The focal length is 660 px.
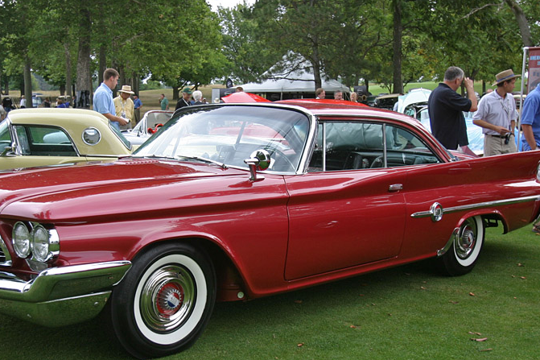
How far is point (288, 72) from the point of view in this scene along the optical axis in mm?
42983

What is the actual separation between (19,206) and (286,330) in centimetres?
199

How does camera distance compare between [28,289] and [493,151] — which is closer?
[28,289]

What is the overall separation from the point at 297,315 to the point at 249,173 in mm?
1188

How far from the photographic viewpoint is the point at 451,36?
24.0m

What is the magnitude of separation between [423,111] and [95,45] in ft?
49.2

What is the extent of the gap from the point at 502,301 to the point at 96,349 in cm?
316

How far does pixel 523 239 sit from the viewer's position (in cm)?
776

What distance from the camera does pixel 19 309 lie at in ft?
11.1

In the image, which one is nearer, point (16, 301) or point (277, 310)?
point (16, 301)

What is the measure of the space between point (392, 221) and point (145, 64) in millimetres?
38941

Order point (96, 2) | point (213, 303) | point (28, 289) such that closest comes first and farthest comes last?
point (28, 289)
point (213, 303)
point (96, 2)

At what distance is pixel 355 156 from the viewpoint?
5036 millimetres

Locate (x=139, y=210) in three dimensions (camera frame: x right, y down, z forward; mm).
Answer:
(-715, 167, 3600)

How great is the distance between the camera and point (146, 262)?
3636 mm

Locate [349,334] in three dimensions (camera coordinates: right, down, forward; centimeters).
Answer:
(53, 103, 441)

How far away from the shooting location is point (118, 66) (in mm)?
42305

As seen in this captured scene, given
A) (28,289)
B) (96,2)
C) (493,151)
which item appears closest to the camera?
(28,289)

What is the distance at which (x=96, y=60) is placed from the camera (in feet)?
137

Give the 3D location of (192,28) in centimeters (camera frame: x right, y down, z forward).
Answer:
(-449, -875, 3872)

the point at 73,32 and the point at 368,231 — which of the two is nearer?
the point at 368,231

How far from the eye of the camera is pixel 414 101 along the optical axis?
22.7m

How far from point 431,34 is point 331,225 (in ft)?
71.4
